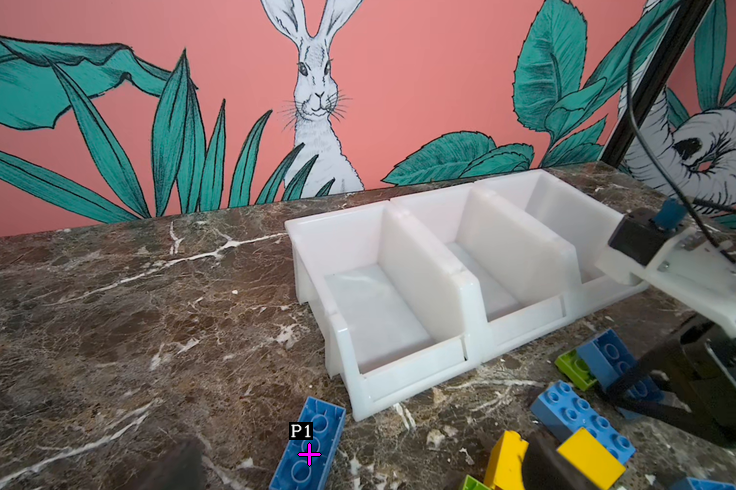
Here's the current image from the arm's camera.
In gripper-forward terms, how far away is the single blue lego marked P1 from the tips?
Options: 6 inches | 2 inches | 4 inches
4 inches
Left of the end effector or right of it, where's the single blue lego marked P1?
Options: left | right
left
